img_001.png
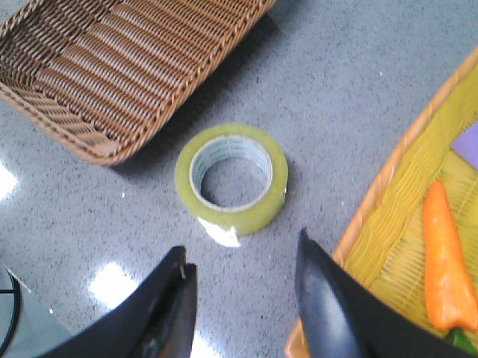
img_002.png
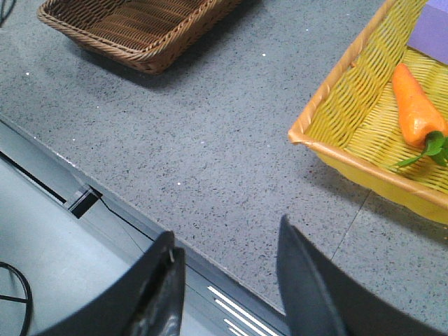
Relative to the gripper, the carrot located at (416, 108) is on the right.
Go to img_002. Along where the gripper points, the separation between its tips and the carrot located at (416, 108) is 24.9 centimeters.
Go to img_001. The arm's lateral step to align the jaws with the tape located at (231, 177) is 1.0 centimeters to the left.
